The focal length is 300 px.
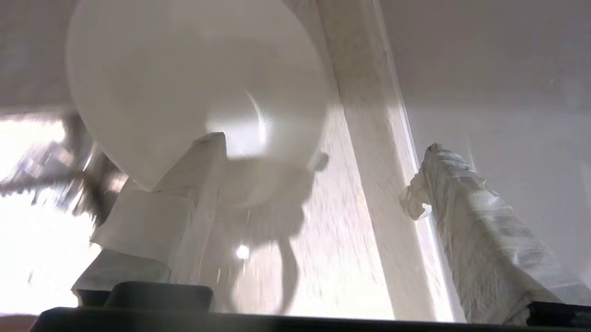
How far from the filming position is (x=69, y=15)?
0.145 m

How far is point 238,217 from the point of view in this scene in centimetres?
20.0

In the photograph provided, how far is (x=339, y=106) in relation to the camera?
9.92 inches

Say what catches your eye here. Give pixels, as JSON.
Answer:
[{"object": "white bowl", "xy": [184, 78]}]

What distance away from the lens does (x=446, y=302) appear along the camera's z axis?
0.754ft

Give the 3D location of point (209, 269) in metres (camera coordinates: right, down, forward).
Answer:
(-0.055, 0.065, 0.188)

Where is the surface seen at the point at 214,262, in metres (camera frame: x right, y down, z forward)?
(-0.053, 0.061, 0.190)

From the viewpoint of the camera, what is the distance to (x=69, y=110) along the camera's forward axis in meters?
0.146

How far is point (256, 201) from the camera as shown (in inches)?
8.01

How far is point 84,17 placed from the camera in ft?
0.469

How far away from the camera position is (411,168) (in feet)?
0.749
